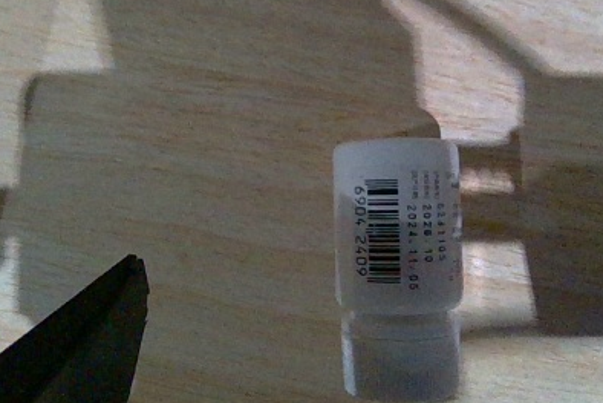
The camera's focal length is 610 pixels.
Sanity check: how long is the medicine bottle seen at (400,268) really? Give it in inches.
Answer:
2 in.
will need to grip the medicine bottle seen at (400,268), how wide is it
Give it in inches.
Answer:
1 in.
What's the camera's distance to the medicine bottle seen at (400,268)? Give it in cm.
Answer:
13 cm.
